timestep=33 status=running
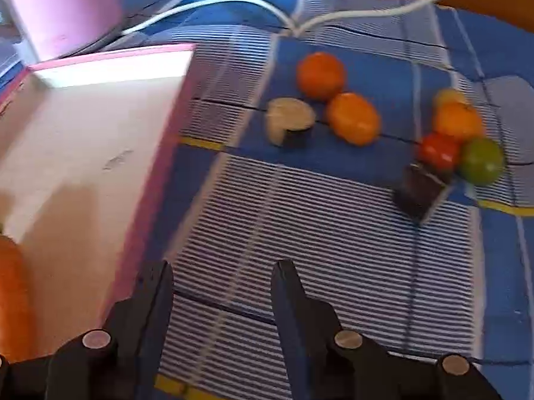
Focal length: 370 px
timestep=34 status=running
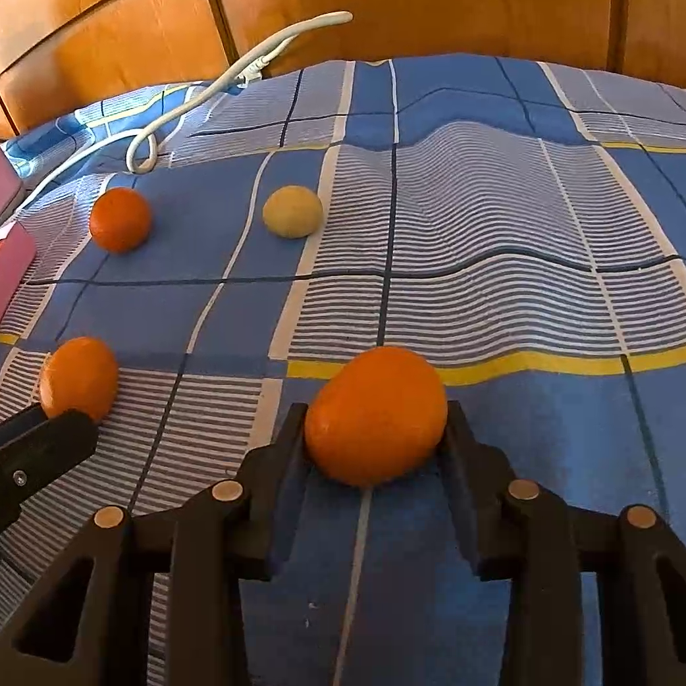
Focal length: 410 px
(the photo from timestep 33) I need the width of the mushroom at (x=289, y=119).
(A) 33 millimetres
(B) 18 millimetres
A
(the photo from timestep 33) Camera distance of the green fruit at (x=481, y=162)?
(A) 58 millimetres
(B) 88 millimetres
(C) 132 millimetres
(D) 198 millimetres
D
